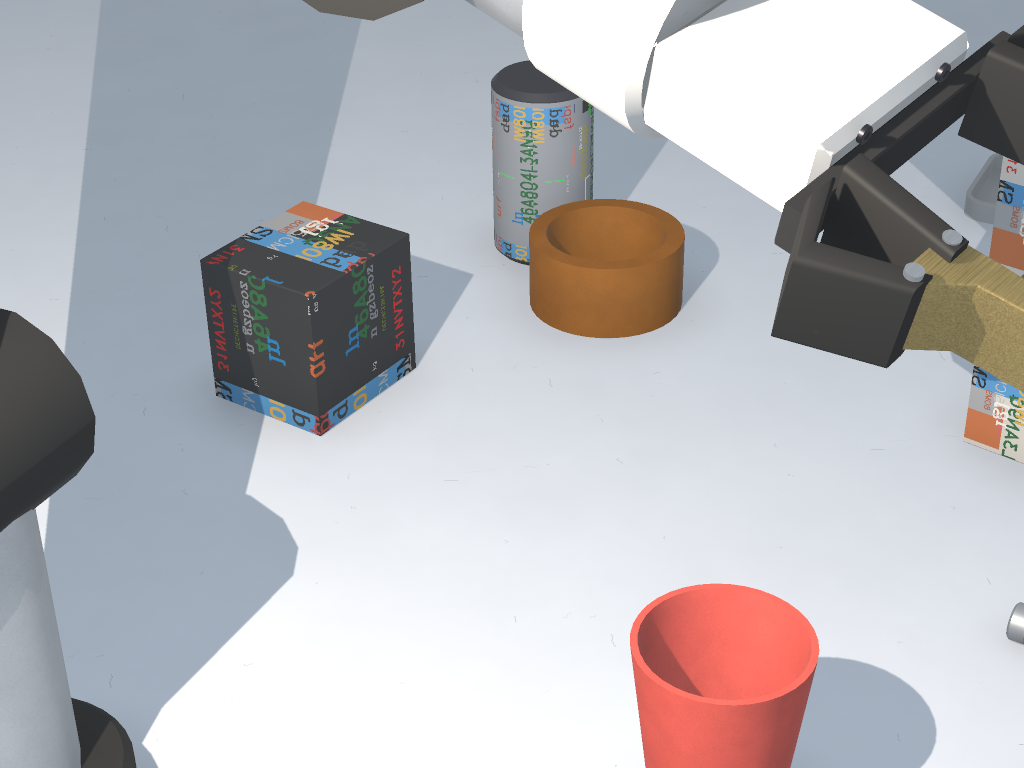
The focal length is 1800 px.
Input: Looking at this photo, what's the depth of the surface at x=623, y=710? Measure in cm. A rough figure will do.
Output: 82 cm
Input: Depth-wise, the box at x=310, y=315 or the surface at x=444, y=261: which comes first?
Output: the box at x=310, y=315
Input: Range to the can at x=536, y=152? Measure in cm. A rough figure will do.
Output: 114 cm
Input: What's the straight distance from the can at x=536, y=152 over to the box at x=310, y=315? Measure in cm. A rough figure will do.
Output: 24 cm
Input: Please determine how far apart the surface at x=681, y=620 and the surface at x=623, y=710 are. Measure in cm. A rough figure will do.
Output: 9 cm
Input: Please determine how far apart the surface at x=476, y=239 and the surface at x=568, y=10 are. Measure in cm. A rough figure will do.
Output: 78 cm
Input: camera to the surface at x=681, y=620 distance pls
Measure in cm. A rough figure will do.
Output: 74 cm
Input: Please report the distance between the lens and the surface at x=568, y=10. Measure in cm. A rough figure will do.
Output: 45 cm
